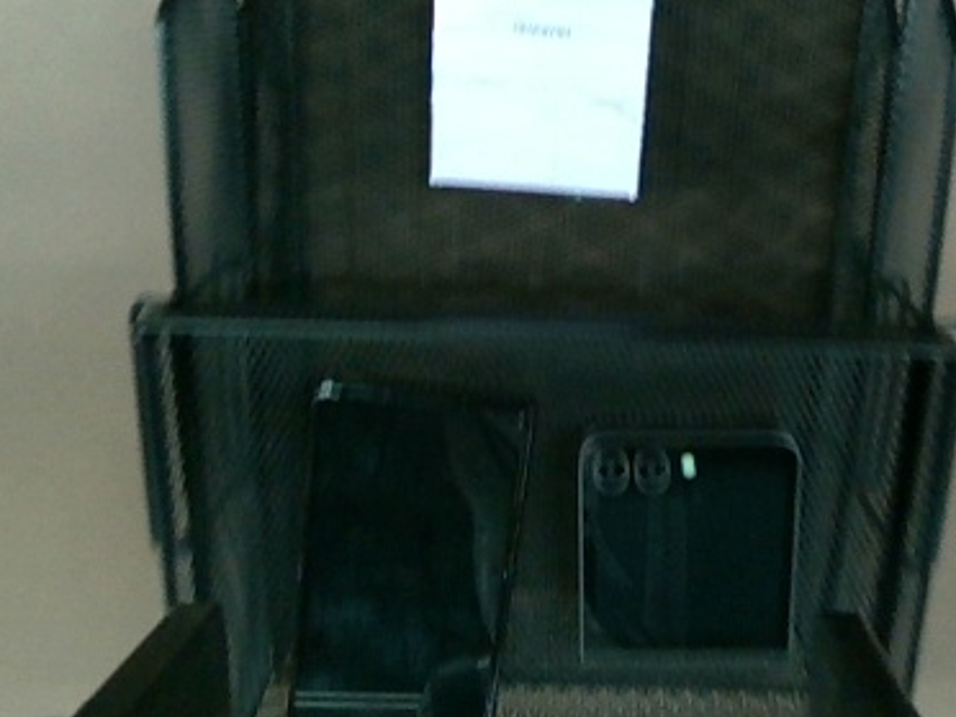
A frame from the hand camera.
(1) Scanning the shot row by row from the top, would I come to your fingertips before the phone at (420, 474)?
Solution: No.
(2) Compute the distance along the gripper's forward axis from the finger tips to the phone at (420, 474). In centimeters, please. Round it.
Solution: 16 cm along the approach axis.
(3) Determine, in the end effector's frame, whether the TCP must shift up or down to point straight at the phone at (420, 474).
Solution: It's down.
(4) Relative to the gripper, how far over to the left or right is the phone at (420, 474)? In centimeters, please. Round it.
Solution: Around 4 cm to the left.
